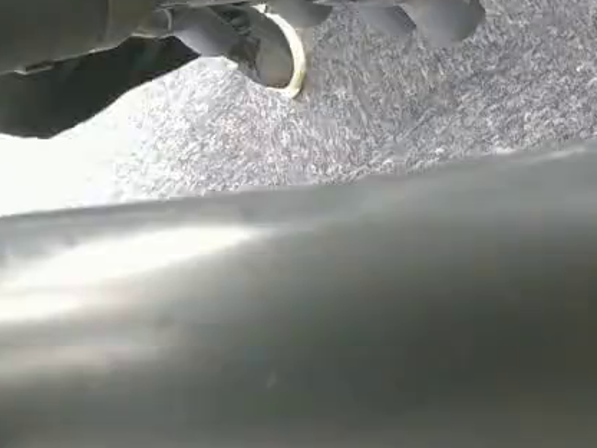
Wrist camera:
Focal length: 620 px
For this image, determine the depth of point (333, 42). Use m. I'd estimate 0.764m.
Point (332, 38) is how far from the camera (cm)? The depth is 76.6cm.
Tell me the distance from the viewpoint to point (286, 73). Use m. Roughly 0.742m.
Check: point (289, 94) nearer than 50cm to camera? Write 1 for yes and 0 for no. 0
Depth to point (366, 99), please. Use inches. Maybe 27.7in.
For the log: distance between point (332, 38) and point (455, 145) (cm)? Roughly 24.7cm.
